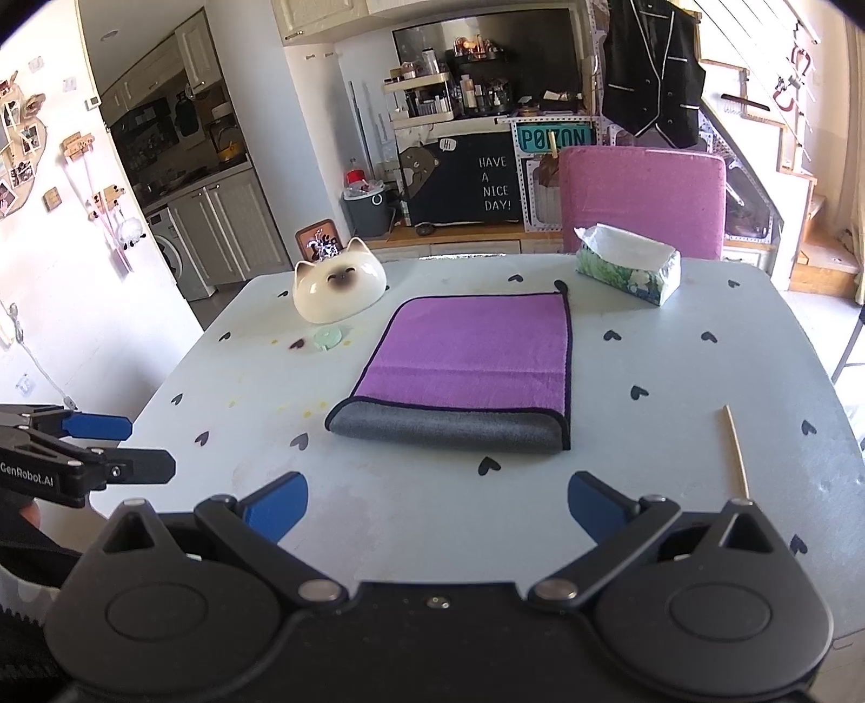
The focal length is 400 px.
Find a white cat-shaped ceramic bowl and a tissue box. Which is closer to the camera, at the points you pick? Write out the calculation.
White cat-shaped ceramic bowl: pixel (338, 286), depth ~ 67.3 cm
Tissue box: pixel (644, 267), depth ~ 55.2 cm
Depths: 55.2 < 67.3
Closer: tissue box
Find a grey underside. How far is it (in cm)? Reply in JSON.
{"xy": [527, 430], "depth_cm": 44.4}
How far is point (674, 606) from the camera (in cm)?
4.6
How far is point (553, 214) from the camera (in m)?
1.801
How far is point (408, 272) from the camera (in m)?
0.792
